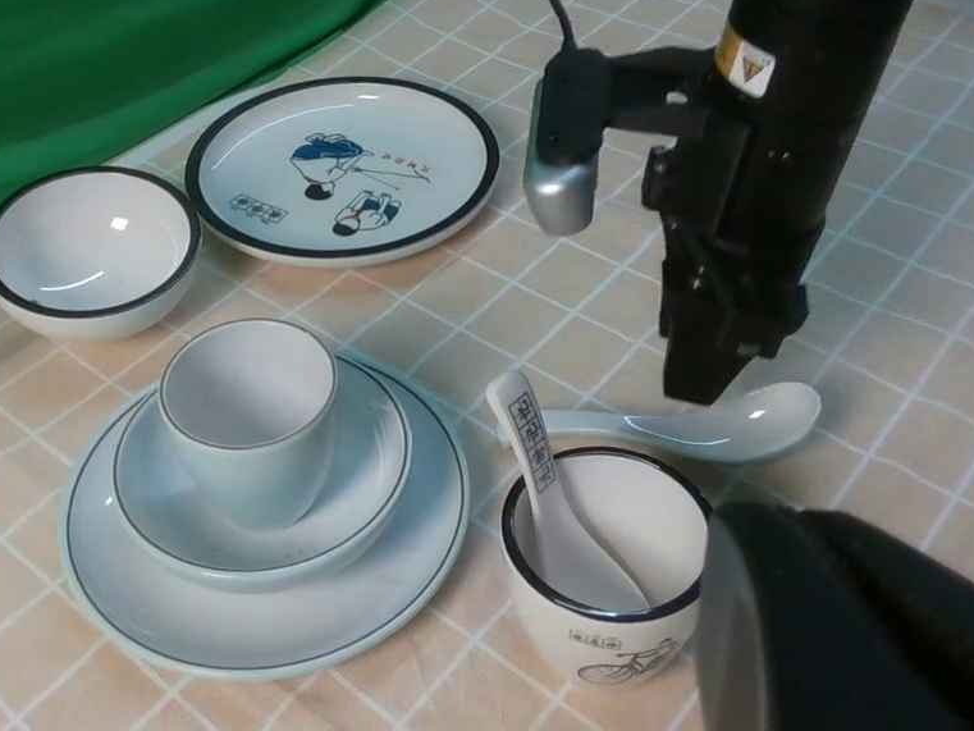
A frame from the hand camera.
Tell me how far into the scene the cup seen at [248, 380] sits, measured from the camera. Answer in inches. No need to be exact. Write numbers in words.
Nineteen inches
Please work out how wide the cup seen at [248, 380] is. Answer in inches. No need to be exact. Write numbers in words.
Three inches
